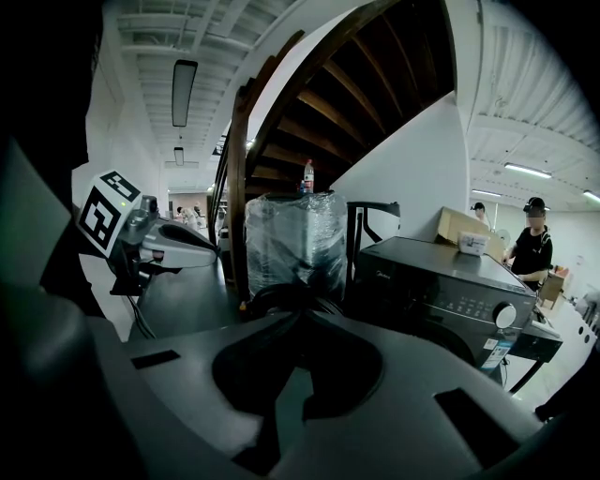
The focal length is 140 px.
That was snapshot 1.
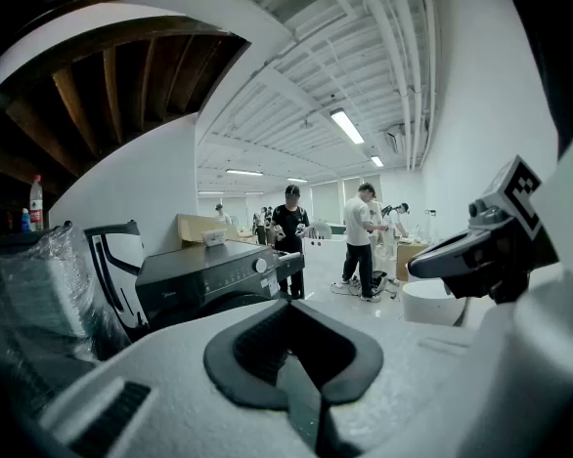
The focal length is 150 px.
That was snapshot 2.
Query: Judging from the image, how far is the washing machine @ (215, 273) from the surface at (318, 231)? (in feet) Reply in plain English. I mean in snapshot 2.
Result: Looks like 11.0 ft.
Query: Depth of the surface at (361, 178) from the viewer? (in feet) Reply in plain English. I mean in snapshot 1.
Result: 5.5 ft.
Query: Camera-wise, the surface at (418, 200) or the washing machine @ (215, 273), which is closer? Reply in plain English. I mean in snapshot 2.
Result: The washing machine @ (215, 273) is closer.
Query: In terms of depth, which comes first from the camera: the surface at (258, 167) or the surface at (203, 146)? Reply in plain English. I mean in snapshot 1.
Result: The surface at (258, 167) is the nearer one.
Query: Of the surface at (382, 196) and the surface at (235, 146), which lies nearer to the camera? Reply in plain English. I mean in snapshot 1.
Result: The surface at (235, 146) is closest.
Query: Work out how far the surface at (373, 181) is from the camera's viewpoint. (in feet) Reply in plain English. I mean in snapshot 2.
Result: Estimated at 15.1 ft.
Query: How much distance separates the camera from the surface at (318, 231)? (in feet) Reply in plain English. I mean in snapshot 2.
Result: That's 12.2 ft.
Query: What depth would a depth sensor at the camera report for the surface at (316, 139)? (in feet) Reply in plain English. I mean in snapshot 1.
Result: The surface at (316, 139) sits about 3.9 ft away.
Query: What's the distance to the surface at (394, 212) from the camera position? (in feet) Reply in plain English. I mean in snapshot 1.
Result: 3.9 ft.
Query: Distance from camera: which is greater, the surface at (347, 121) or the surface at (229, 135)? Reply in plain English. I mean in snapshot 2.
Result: Farther: the surface at (229, 135)
